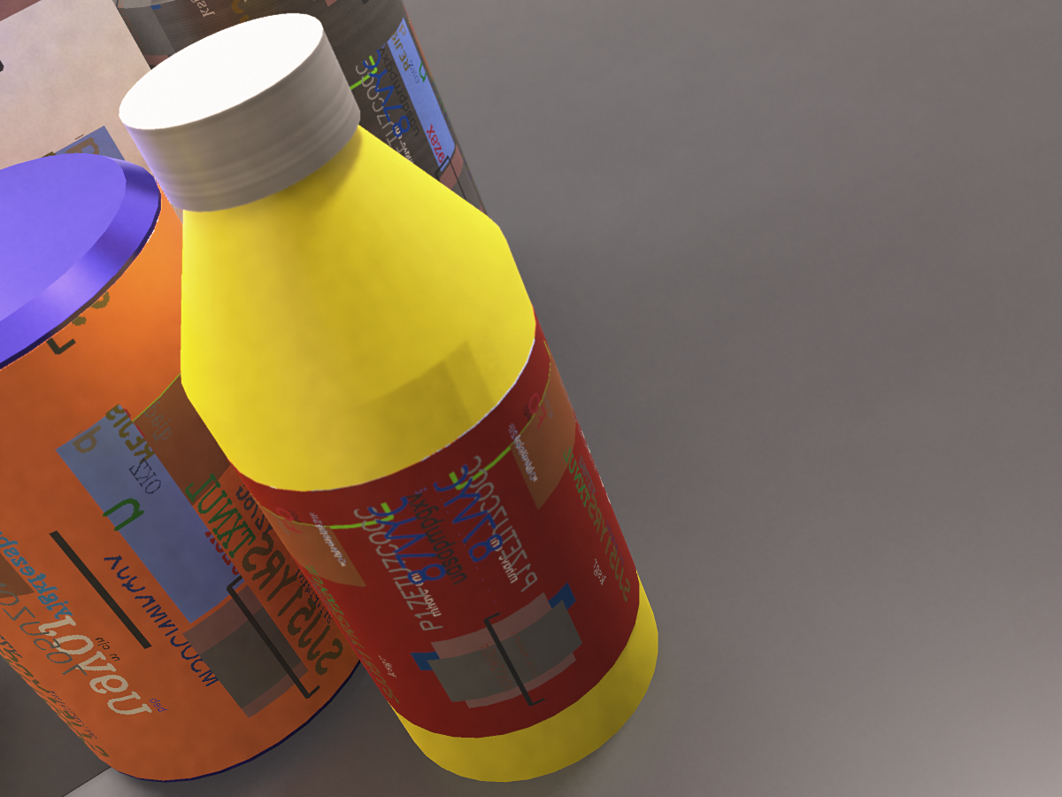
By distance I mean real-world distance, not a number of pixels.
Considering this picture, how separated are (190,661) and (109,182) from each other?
0.089 metres

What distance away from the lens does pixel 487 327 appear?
0.176 m

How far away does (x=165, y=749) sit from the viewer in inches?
9.41

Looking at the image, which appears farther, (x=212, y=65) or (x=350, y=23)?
(x=350, y=23)

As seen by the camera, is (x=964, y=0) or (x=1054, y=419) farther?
(x=964, y=0)

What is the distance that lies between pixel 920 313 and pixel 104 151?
0.631 ft

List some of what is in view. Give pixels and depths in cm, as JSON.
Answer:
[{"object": "can", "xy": [134, 499], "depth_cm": 20.5}]

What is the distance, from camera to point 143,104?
16.4 centimetres

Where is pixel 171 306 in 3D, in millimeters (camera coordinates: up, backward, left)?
(16, -206, 61)

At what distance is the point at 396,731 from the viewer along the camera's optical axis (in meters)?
0.245

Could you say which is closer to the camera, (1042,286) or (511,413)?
(511,413)

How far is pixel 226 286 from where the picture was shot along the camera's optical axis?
169 mm

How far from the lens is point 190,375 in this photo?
18.1cm

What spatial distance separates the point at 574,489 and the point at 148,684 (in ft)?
0.298

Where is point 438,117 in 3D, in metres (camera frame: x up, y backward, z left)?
(0.074, -0.318, 0.024)

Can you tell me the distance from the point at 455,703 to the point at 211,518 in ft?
0.179

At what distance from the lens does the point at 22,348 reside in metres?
0.185

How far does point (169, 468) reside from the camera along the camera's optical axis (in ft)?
0.683
